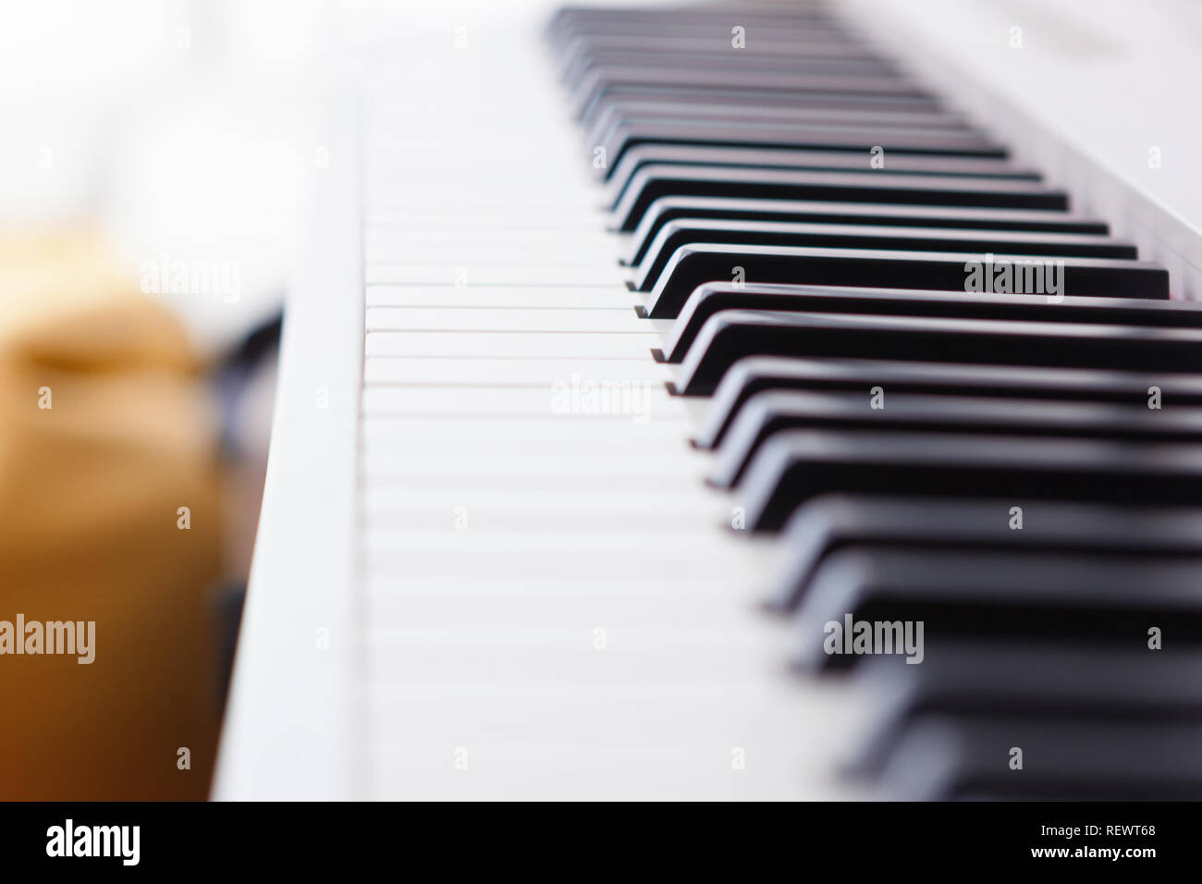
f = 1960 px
How far are the black piano key at pixel (x=928, y=343) and the white piano key at pixel (x=533, y=402) from each other, in cm? Number only. 6.2
